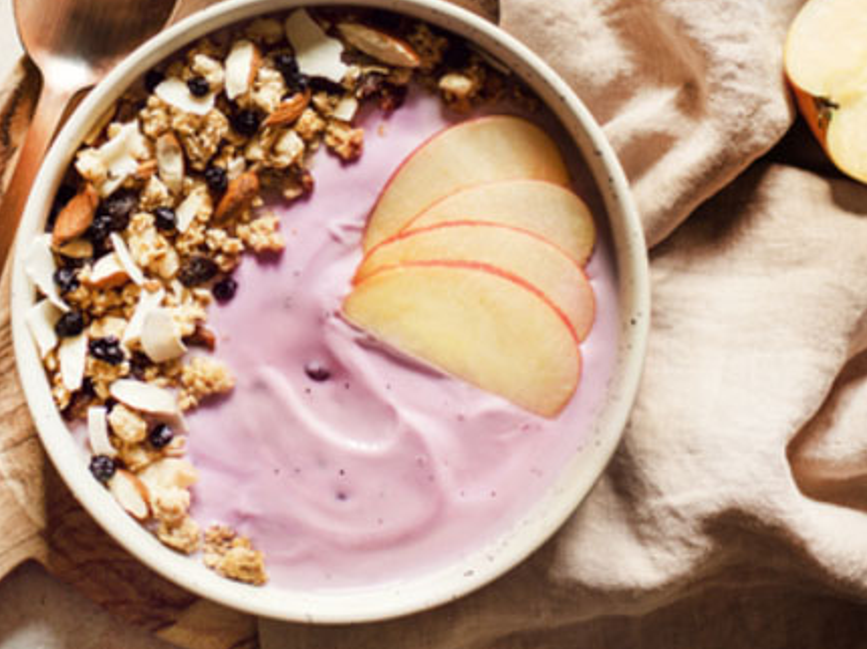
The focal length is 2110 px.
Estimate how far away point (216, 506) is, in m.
0.496
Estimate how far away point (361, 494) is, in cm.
49.4
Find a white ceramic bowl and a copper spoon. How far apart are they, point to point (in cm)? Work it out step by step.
White ceramic bowl: at (611, 248), depth ≈ 49.6 cm
Copper spoon: at (69, 41), depth ≈ 51.7 cm
Offset across the image ≈ 13.8 cm
Depth offset = 51.7 - 49.6 = 2.1 cm
Straight-line distance = √(offset across the image² + depth offset²) = √(13.8² + 2.1²) = 14.0 cm
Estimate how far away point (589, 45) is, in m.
0.524
